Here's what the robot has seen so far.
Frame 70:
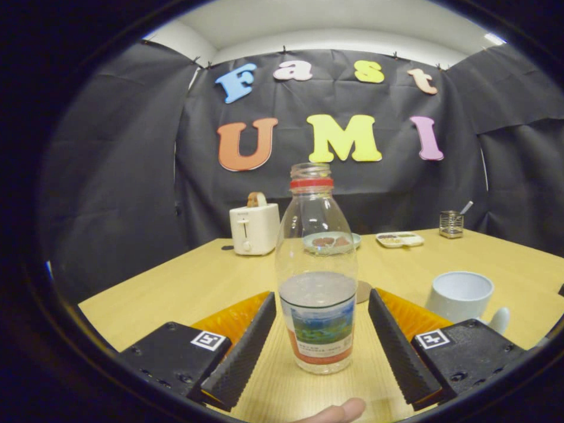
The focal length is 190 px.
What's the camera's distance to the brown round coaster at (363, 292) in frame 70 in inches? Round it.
11

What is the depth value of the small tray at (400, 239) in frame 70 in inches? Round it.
21

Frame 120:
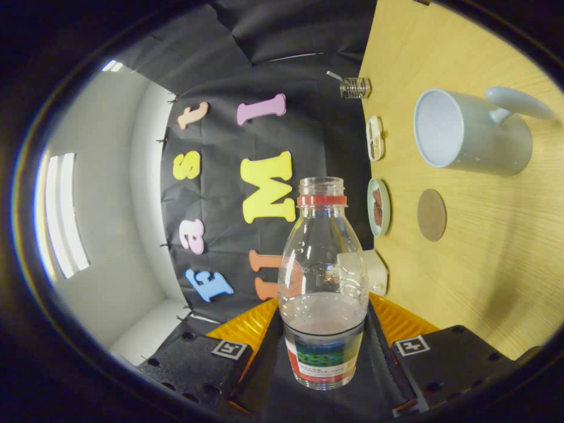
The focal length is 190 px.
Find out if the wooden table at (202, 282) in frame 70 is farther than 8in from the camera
yes

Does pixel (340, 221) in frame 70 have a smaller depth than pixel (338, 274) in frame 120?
no

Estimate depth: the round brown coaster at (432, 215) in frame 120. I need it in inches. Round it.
11

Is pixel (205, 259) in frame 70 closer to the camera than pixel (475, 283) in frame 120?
no

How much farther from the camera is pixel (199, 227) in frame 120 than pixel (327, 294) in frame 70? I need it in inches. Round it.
39

